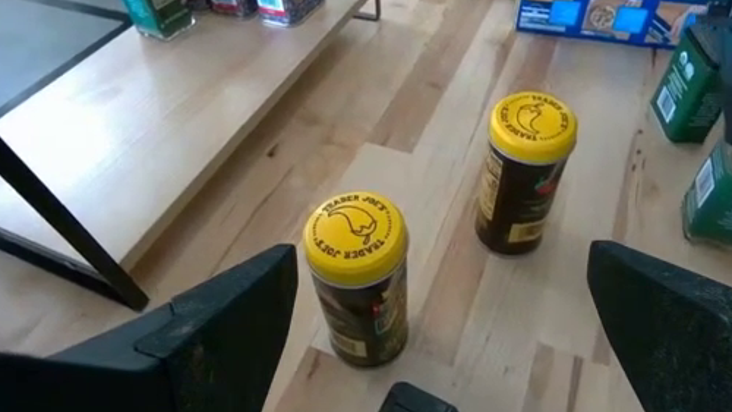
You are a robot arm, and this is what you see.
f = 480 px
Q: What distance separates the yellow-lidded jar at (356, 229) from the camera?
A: The depth of the yellow-lidded jar at (356, 229) is 0.217 m.
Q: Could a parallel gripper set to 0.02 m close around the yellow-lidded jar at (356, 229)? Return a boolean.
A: False
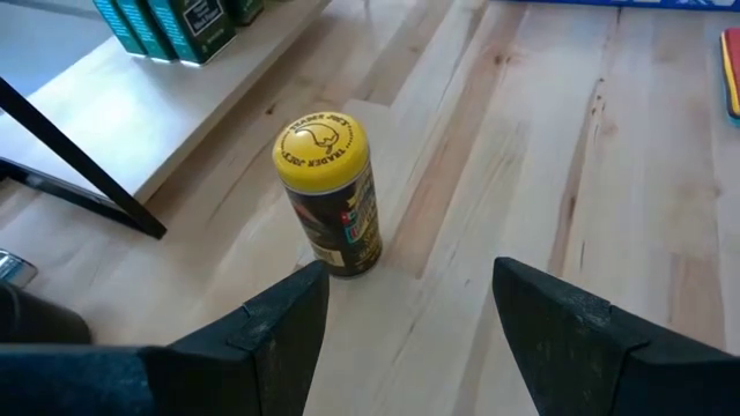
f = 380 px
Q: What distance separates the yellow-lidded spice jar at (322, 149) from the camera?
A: The depth of the yellow-lidded spice jar at (322, 149) is 0.182 m.
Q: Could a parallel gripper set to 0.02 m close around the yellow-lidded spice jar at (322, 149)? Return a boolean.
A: False
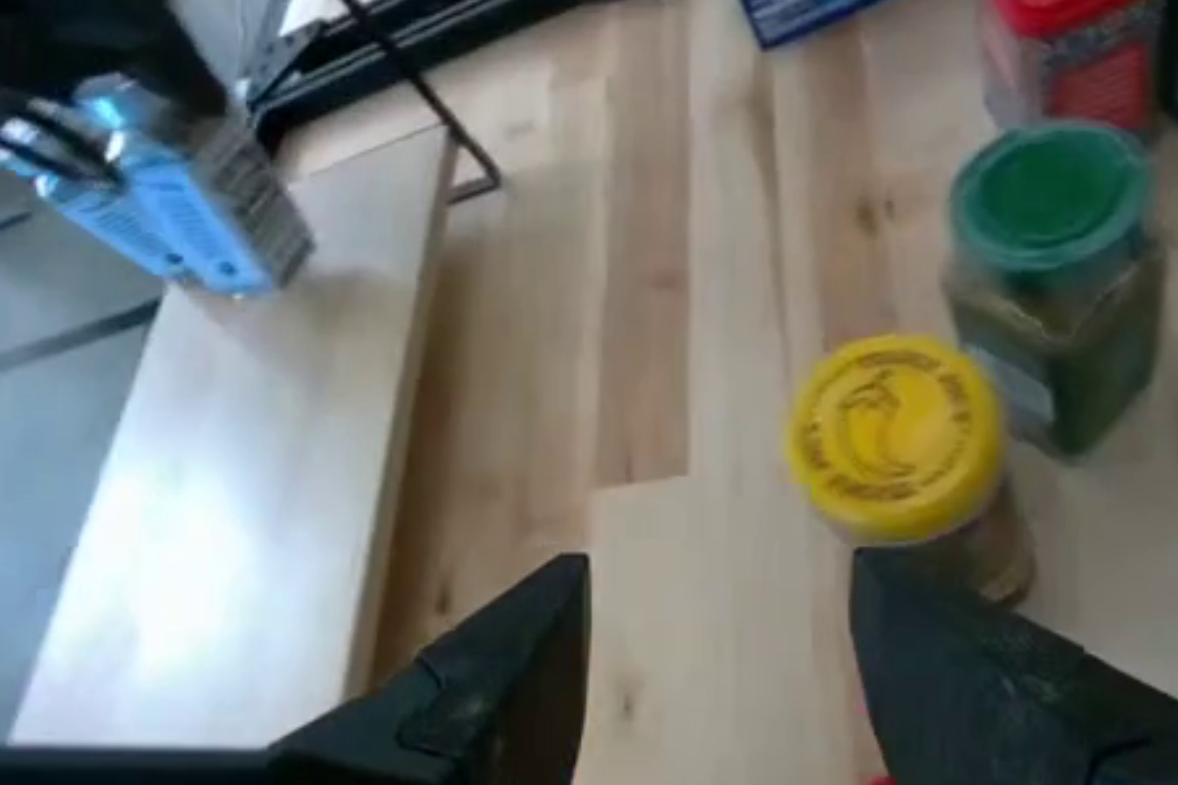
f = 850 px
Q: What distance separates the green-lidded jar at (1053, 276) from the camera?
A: The depth of the green-lidded jar at (1053, 276) is 0.197 m.
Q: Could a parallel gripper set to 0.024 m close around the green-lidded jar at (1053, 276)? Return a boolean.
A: False
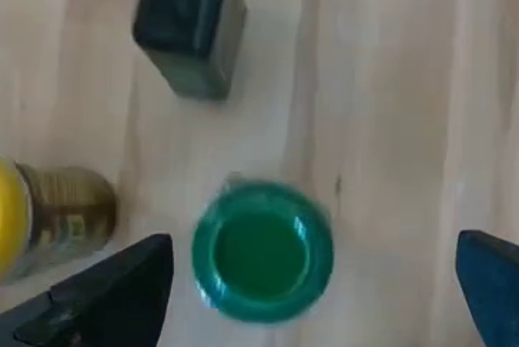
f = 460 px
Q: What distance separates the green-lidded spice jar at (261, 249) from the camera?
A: The depth of the green-lidded spice jar at (261, 249) is 0.140 m.
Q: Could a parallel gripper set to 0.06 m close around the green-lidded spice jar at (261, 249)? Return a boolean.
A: True
